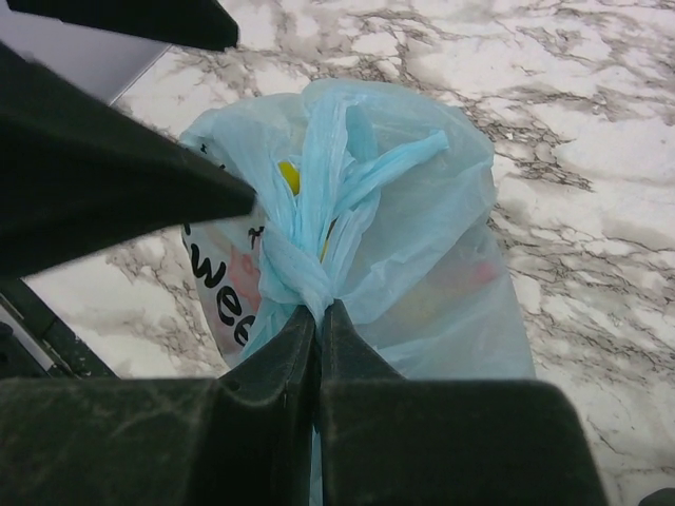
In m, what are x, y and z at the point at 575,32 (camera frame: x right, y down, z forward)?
(0.252, -0.239, 0.438)

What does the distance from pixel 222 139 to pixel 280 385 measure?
0.144 m

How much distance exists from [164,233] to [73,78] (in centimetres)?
28.0

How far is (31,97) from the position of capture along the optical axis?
75mm

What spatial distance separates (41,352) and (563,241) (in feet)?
1.643

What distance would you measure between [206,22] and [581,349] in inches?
12.73

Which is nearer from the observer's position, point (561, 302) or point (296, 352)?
point (296, 352)

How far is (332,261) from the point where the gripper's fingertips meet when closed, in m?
0.018

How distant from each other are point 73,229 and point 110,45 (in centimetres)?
56.9

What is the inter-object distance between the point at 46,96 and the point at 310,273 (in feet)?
0.272

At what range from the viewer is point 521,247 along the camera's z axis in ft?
1.158

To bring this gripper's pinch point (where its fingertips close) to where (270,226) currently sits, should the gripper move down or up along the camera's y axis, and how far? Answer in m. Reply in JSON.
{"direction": "up", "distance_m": 0.030}

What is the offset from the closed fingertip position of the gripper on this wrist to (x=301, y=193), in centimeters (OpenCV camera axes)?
(-0.9, -4.4, 1.5)

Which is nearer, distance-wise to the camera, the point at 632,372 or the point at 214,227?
the point at 214,227

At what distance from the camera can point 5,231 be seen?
96mm

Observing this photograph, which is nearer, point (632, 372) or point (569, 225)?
point (632, 372)

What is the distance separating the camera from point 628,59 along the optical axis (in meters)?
0.411

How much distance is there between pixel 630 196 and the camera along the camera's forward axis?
13.89 inches

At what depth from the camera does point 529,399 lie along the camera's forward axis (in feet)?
0.110

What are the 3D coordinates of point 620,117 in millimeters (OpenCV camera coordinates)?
(264, -130, 386)

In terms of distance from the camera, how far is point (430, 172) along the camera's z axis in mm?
207

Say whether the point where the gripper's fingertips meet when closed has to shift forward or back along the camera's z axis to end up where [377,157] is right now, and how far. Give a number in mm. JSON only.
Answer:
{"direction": "forward", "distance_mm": 40}

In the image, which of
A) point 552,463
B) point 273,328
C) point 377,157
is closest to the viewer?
point 552,463

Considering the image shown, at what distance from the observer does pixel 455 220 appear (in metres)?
0.203

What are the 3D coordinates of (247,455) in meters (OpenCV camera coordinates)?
(-0.011, 0.024, 0.049)

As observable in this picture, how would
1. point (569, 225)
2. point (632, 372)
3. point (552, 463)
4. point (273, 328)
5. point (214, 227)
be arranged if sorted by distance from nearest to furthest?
point (552, 463)
point (273, 328)
point (214, 227)
point (632, 372)
point (569, 225)

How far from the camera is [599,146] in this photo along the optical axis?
37.8 centimetres
